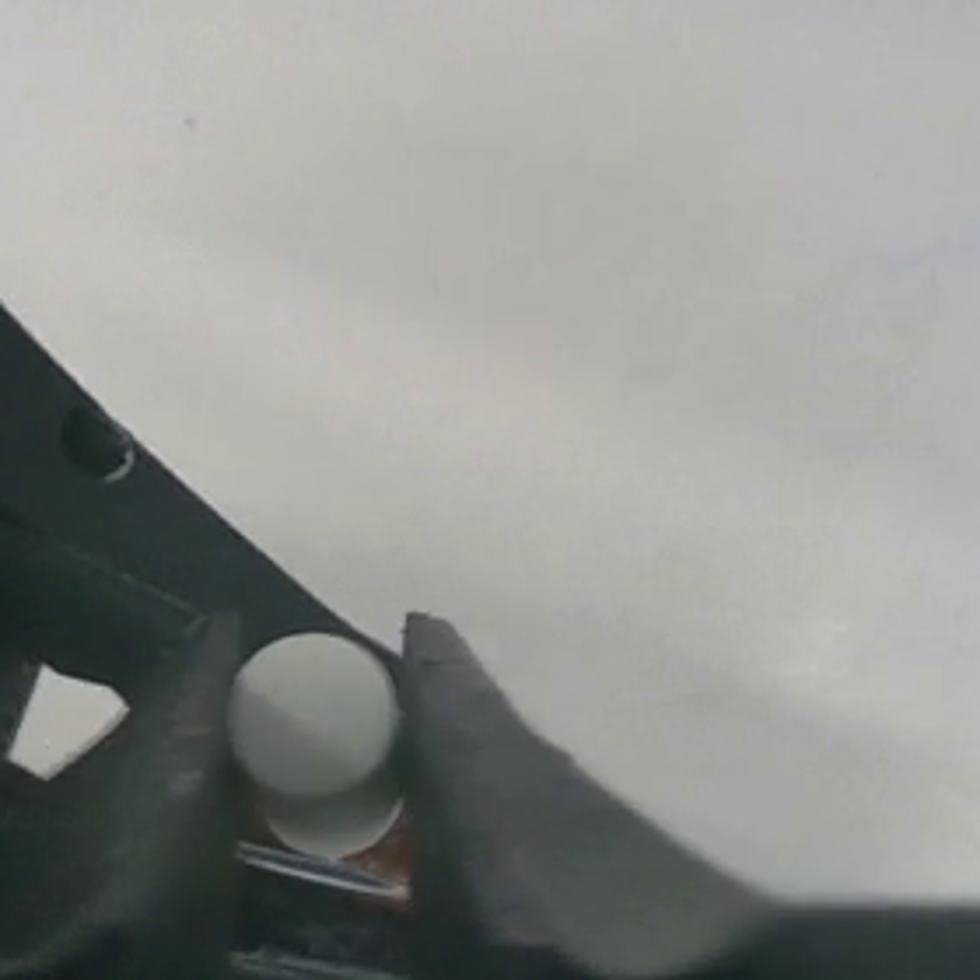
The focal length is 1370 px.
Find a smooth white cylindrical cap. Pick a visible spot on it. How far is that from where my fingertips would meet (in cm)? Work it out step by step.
Where the fingertips would meet: at (320, 649), depth: about 14.9 cm
Smooth white cylindrical cap: at (309, 705), depth: about 12.3 cm
Ahead = object depth - fingertip depth = 12.3 - 14.9 = -2.6 cm
Right of the fingertips: about -0.1 cm
Down from the fingertips: about 0.2 cm
Straight-line distance = sqrt(ahead^2 + right^2 + down^2) = sqrt((-2.6)^2 + (-0.1)^2 + 0.2^2) = 2.6 cm
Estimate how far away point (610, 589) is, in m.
0.468
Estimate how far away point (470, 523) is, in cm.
49.3
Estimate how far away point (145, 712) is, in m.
0.124
